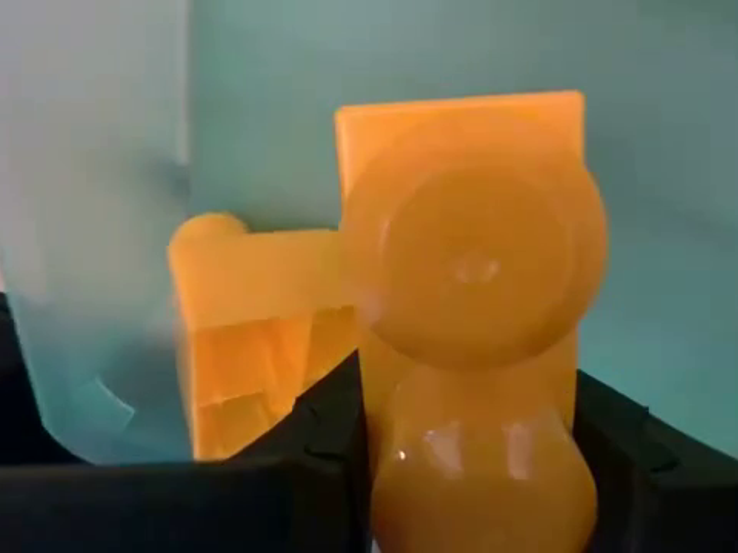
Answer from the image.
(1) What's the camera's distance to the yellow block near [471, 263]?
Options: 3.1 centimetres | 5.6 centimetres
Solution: 5.6 centimetres
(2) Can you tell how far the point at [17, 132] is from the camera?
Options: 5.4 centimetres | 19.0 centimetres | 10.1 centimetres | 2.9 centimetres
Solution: 19.0 centimetres
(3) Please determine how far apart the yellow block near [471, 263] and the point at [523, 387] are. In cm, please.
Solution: 1.9 centimetres
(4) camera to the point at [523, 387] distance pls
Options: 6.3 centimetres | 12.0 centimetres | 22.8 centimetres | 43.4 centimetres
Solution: 6.3 centimetres
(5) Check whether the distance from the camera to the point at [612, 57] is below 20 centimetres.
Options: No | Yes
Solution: Yes
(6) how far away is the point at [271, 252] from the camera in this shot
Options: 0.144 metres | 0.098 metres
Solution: 0.144 metres
